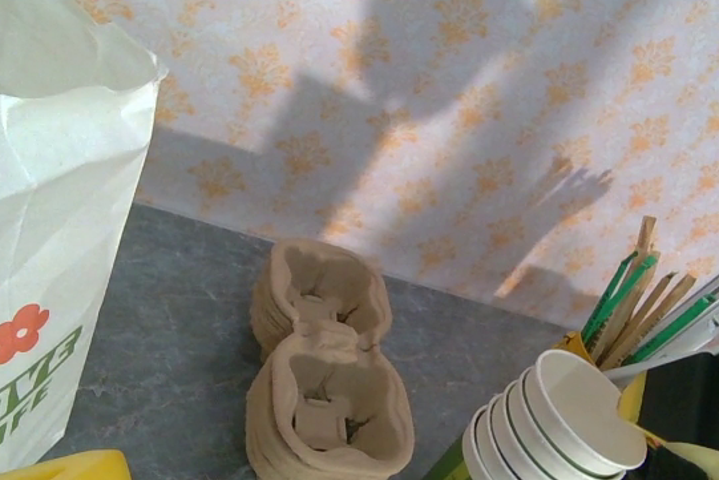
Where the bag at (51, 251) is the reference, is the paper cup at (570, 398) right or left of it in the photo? Right.
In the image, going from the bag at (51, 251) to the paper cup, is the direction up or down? Down.
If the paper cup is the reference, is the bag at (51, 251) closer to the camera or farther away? Closer.
